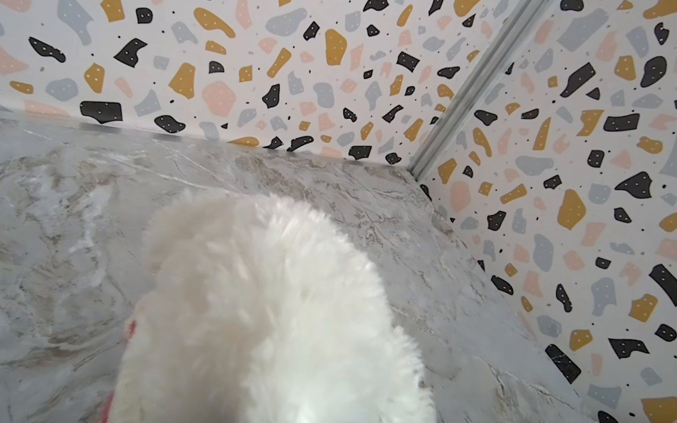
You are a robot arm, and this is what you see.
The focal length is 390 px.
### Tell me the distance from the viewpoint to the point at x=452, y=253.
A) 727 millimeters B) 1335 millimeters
A) 727 millimeters

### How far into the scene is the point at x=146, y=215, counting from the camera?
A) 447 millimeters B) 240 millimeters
A) 447 millimeters

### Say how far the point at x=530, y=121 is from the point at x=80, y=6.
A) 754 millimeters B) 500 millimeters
A) 754 millimeters

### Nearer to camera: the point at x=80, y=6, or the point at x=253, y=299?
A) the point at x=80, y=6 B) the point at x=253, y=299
B) the point at x=253, y=299

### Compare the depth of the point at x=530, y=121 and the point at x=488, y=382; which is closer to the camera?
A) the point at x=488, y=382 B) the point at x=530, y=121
A) the point at x=488, y=382

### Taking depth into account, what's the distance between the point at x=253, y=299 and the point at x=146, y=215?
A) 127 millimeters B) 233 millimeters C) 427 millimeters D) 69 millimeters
C) 427 millimeters

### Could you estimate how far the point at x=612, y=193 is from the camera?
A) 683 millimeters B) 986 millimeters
A) 683 millimeters

